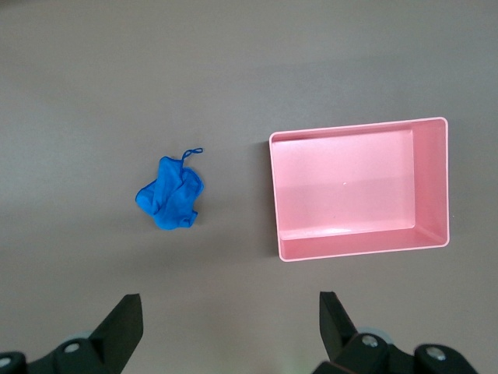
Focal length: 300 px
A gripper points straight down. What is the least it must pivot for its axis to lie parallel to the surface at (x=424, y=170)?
6 degrees
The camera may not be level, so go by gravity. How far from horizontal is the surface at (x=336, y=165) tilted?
0 degrees
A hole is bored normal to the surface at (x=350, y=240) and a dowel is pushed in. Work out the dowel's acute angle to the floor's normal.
83 degrees
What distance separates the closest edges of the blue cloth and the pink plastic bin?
14.3 cm
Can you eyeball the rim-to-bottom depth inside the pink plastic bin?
8.5 cm
